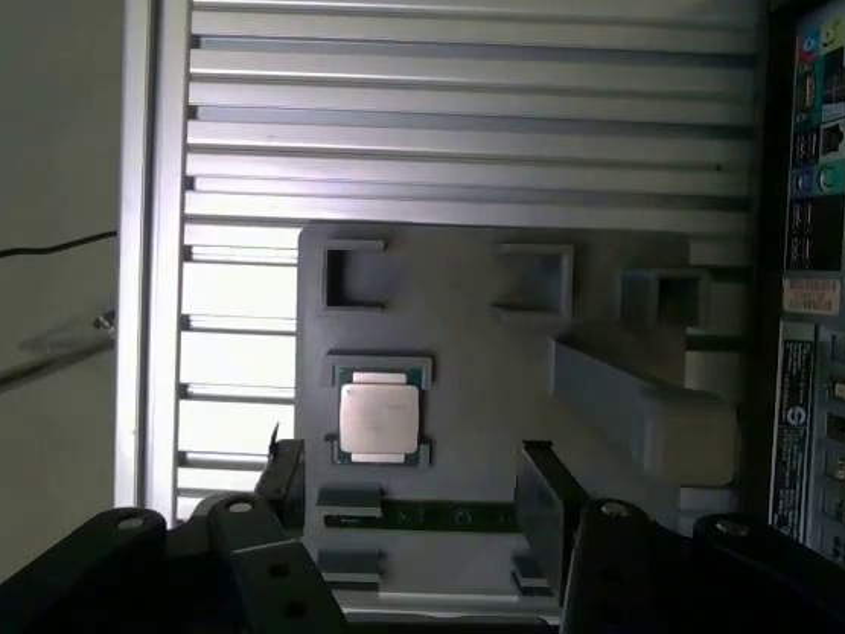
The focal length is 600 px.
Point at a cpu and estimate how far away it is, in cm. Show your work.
Pixel: (379, 418)
Edge pixels: (379, 372), (379, 464)
Span in the image = 464 - 372 = 92 px
Physical span: about 5.0 cm
Depth = focal length * physical span / span in the image = 600 * 5.0 / 92 = 32.6 cm
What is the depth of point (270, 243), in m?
0.342
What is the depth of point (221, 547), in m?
0.097
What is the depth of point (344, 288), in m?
0.336
